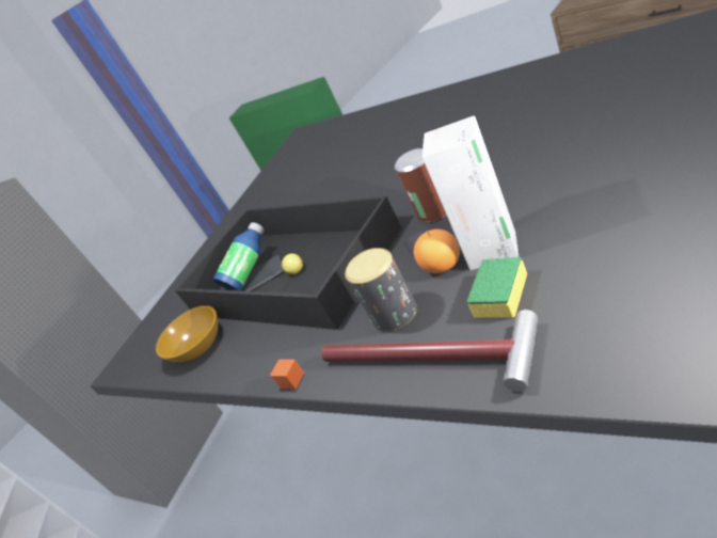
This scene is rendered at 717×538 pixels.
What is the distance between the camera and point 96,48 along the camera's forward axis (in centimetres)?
196.6

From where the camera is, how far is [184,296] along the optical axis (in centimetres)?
112.2

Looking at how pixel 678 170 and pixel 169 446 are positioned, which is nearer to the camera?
pixel 678 170

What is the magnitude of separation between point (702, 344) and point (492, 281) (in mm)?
259

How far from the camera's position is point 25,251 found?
5.686 ft

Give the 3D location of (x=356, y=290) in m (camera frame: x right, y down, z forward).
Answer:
(-0.003, 0.032, 0.838)

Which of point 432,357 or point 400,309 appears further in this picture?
point 400,309

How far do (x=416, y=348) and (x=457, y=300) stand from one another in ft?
0.393

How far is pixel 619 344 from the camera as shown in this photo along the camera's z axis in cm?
69.3

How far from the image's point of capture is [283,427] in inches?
85.70

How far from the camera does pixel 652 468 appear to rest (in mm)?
1518

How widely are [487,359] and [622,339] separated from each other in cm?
15.8

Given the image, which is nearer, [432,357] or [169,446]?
[432,357]

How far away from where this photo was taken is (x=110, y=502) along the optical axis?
226.3 cm

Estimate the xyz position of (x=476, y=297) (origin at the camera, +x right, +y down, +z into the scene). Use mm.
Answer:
(163, 39, 804)

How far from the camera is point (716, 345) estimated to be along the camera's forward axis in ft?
2.105

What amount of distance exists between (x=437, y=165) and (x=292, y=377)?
1.236 ft
